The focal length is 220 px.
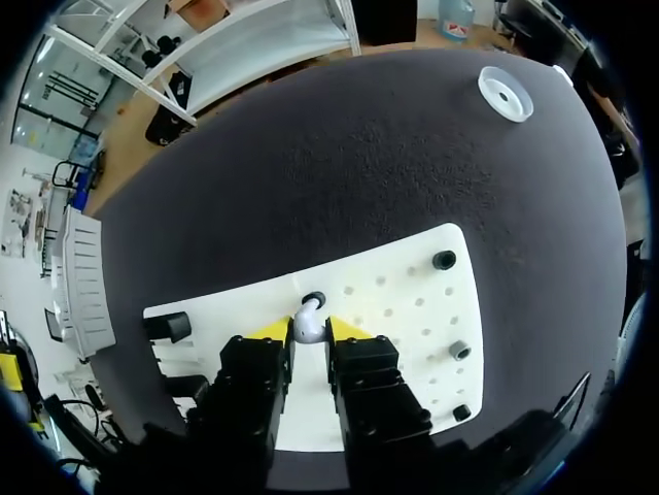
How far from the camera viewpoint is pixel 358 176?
0.456 ft

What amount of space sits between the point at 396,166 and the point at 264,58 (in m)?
1.356

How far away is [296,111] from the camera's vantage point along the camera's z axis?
0.513 ft

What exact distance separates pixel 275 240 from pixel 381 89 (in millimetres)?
148

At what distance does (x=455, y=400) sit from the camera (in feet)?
0.332

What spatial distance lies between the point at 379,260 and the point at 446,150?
94mm

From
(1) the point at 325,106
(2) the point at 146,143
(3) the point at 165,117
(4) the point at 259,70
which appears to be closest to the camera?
(1) the point at 325,106

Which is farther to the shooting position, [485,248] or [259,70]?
[259,70]

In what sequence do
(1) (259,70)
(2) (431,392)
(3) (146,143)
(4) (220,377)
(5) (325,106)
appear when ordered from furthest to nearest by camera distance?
(3) (146,143)
(1) (259,70)
(5) (325,106)
(2) (431,392)
(4) (220,377)

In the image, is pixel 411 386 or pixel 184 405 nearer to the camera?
pixel 411 386

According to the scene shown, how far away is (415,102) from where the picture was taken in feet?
0.439

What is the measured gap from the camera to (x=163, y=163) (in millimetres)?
195

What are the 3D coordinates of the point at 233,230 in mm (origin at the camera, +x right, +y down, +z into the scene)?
(-64, -8, 158)

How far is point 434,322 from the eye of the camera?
11.4cm

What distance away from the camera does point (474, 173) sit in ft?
0.392

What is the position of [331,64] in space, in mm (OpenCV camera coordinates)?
(14, -165, 155)

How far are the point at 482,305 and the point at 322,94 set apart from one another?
0.662 ft

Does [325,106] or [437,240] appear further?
[325,106]

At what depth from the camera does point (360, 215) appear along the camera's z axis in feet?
0.448

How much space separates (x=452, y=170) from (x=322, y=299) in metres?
0.123

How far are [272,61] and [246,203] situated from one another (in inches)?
49.79

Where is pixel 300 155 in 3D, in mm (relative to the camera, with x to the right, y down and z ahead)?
(-12, -62, 151)

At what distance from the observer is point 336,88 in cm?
15.1
